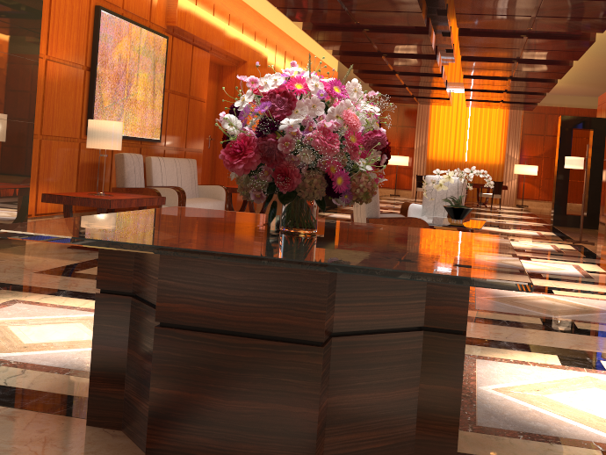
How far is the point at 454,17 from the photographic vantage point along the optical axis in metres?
15.4

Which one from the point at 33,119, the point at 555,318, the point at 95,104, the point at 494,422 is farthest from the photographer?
the point at 95,104

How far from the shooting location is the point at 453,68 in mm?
22986

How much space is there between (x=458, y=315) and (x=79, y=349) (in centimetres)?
214

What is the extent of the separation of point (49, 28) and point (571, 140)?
12.8 metres

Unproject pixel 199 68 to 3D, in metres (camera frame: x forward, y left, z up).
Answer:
(11.92, 1.60, 2.47)

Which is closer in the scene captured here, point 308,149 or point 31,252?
point 308,149

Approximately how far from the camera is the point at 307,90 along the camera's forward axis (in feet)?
9.61

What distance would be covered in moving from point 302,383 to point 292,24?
1611 centimetres

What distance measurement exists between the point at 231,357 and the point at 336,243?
0.54 meters

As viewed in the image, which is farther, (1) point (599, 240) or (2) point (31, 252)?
(1) point (599, 240)

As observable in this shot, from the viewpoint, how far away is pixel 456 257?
2.46 m

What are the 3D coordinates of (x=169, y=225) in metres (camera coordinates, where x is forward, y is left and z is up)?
(2.83, 0.48, 0.01)

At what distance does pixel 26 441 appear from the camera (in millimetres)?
2695

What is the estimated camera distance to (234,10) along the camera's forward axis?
1337 centimetres

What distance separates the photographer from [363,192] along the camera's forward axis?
2778mm

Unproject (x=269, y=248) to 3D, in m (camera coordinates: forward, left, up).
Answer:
(2.34, 0.10, -0.06)

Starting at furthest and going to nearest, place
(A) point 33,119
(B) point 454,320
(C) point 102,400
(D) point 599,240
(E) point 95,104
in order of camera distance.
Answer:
1. (D) point 599,240
2. (E) point 95,104
3. (A) point 33,119
4. (C) point 102,400
5. (B) point 454,320

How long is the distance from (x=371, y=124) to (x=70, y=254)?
511 centimetres

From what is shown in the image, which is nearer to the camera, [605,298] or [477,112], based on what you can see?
[605,298]

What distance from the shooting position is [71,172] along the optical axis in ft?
27.8

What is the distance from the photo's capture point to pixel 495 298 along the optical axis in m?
6.53

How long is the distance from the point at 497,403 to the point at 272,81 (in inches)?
70.9
